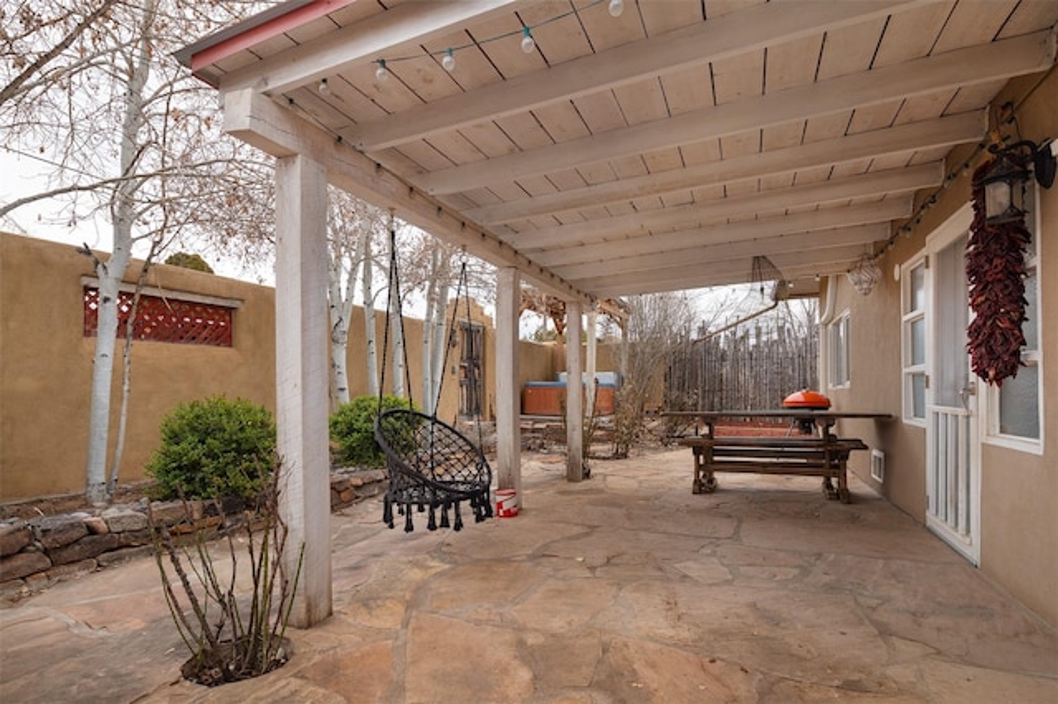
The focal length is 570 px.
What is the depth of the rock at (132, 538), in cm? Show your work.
Edge pixels: (119, 541), (150, 536)
True size ≈ 20.1 cm
Size in pixels = √((150 - 119)² + (541 - 536)²) = 31 px
Distance from the camera = focal length × true size / size in pixels = 570 × 20.1 / 31 = 369.6 cm
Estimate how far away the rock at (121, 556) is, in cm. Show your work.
Edge pixels: (96, 563), (151, 548)
True size ≈ 34.3 cm
Size in pixels = √((151 - 96)² + (563 - 548)²) = 57 px
Distance from the camera = focal length × true size / size in pixels = 570 × 34.3 / 57 = 343.0 cm
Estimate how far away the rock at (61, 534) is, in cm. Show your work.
Edge pixels: (36, 537), (85, 525)
True size ≈ 29.2 cm
Size in pixels = √((85 - 36)² + (537 - 525)²) = 50 px
Distance from the camera = focal length × true size / size in pixels = 570 × 29.2 / 50 = 332.9 cm
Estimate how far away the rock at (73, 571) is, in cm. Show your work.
Edge pixels: (49, 576), (98, 562)
True size ≈ 28.9 cm
Size in pixels = √((98 - 49)² + (576 - 562)²) = 51 px
Distance from the camera = focal length × true size / size in pixels = 570 × 28.9 / 51 = 323.0 cm
